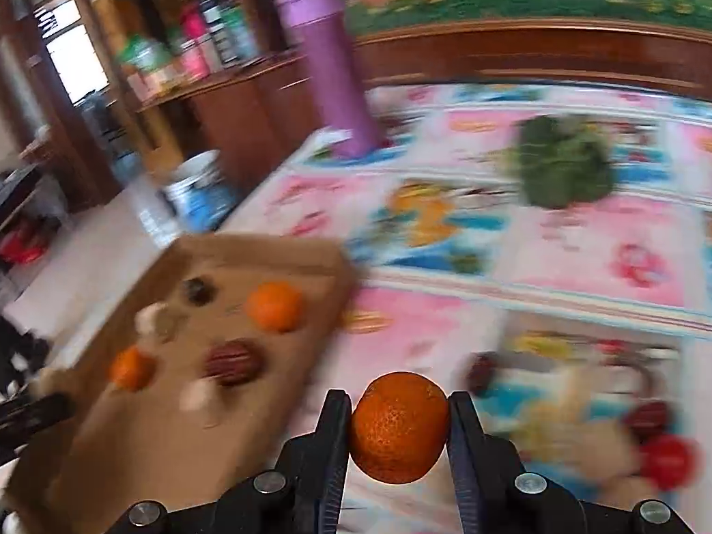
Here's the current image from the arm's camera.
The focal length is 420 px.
What distance separates the orange at (401,414) from the red tomato at (671,458)? Answer in a sentence. It's about 138 mm.
I'd like to know the width of the orange at (401,414). Tell me briefly. About 27 mm across.
Which is further into the scene, the red tomato at (671,458) or the orange at (401,414)? Answer in a sentence. The red tomato is the more distant one.
